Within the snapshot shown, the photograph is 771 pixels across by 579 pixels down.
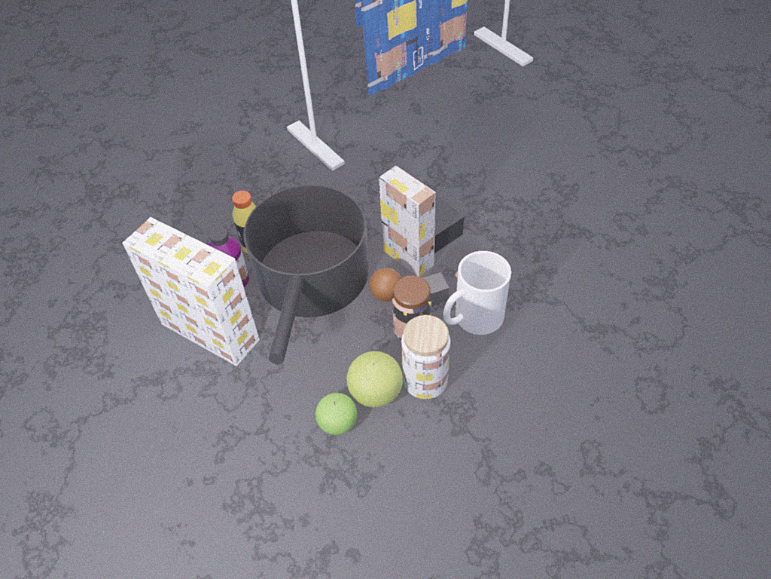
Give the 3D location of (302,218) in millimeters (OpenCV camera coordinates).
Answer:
(-149, -127, 1311)

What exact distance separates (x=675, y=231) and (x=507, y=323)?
37.2cm

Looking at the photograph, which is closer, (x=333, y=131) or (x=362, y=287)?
(x=362, y=287)

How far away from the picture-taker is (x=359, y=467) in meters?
1.06

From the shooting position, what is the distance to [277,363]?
1.02 m

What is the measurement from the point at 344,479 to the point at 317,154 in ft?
2.23

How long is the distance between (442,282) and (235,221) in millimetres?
370

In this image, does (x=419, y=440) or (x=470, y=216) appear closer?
(x=419, y=440)

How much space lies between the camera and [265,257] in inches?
51.39

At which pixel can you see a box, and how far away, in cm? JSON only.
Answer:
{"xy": [407, 220], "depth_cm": 118.3}

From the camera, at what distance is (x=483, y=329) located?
1181 mm

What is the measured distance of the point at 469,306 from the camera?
114.3 cm

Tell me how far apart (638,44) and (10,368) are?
144.0 cm

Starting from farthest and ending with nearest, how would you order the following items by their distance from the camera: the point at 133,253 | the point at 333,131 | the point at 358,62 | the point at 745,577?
the point at 358,62, the point at 333,131, the point at 133,253, the point at 745,577

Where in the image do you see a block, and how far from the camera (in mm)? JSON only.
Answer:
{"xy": [437, 289], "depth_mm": 1207}

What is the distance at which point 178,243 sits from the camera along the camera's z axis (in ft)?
3.48

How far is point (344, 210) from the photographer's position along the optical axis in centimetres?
127.1

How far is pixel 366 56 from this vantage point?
140.3 centimetres

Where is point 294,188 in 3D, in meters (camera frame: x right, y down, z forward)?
(-0.156, -0.172, 1.255)
